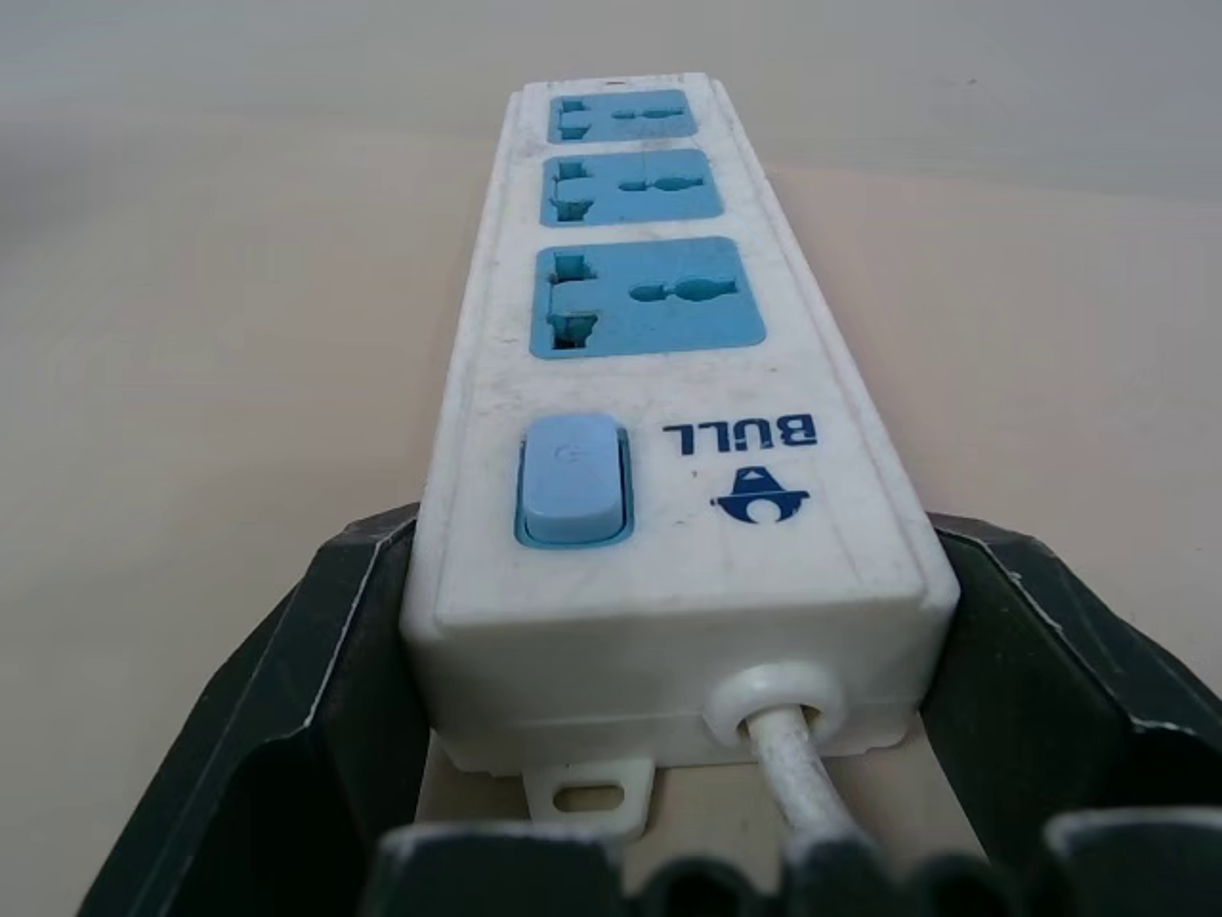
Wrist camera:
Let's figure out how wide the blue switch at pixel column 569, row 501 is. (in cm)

About 1.1 cm, judging by the image.

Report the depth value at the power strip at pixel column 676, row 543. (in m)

Somewhere near 0.077 m.

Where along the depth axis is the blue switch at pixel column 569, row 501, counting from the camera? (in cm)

7.8 cm from the camera.

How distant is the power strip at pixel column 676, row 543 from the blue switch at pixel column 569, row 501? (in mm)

I get 12 mm.

